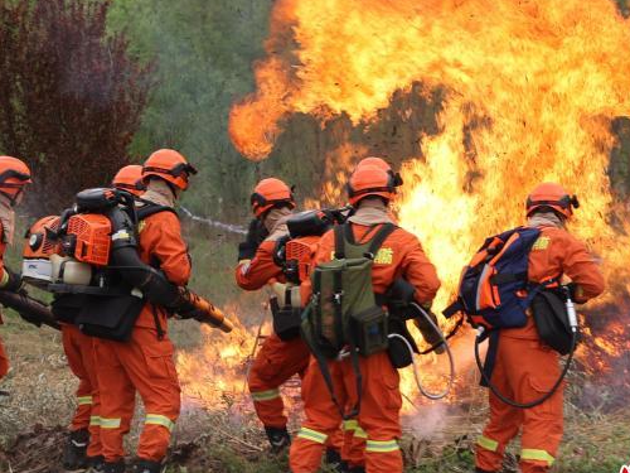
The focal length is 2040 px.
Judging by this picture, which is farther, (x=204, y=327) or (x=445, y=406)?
(x=204, y=327)

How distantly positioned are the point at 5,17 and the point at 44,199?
2.59 meters

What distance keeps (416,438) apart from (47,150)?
13.5 metres

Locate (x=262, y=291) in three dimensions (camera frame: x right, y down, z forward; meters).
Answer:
(-0.71, 0.76, 27.84)

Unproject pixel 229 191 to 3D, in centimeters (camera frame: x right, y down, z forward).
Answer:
(-188, -100, 4506)

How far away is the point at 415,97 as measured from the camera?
93.8 ft

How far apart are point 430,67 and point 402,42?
14.8 inches

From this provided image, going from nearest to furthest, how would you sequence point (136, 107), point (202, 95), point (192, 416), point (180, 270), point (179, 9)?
point (180, 270)
point (192, 416)
point (136, 107)
point (202, 95)
point (179, 9)

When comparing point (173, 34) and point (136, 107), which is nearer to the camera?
point (136, 107)

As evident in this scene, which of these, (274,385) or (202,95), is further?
(202,95)

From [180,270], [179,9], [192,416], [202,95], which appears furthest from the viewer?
[179,9]

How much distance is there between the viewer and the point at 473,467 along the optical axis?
14.6 meters

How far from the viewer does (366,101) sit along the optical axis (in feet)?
64.1

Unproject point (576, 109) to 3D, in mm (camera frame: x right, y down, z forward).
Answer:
(2425, -1180, 18853)

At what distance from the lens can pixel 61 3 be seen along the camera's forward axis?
28.4 meters

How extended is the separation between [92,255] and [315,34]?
23.0 ft

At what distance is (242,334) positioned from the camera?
19.3 metres

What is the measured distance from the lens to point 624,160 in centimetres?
3413

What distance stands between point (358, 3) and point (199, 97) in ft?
71.6

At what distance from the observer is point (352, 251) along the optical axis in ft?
41.9

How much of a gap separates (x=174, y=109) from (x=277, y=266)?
2552cm

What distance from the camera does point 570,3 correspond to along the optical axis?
19045 millimetres

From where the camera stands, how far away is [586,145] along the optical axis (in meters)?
19.0
